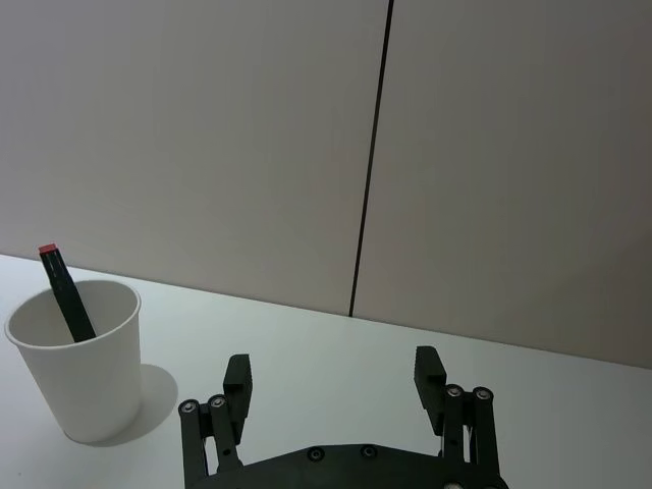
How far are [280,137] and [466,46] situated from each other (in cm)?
22.4

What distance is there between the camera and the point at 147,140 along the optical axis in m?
0.511

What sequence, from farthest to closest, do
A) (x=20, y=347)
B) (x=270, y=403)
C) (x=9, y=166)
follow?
(x=9, y=166), (x=270, y=403), (x=20, y=347)

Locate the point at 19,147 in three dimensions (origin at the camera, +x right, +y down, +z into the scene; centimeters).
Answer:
(-42.4, -13.4, 54.5)

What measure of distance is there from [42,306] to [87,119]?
0.280m

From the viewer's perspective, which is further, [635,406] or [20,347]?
[635,406]

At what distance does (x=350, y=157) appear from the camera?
476mm

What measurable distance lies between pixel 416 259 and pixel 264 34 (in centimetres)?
32.0

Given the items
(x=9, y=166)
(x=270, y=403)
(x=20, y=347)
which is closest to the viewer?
(x=20, y=347)

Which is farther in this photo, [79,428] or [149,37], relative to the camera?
[149,37]

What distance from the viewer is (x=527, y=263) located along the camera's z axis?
0.492m

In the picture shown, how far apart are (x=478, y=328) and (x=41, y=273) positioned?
24.98 inches

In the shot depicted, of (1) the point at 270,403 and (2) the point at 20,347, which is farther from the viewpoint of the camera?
(1) the point at 270,403

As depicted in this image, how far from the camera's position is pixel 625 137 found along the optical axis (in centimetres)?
41.7

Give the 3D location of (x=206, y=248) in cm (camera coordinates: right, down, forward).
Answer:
(-17.2, 0.5, 56.5)

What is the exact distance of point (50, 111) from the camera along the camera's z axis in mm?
516

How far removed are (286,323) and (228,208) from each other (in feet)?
0.567

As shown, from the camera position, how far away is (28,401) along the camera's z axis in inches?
15.25

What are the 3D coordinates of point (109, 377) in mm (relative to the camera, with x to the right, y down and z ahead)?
(-186, 114, 339)

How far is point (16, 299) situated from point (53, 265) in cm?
26.1

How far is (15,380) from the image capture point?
0.408 meters

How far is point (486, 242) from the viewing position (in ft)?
1.608

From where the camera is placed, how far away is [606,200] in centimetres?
44.5
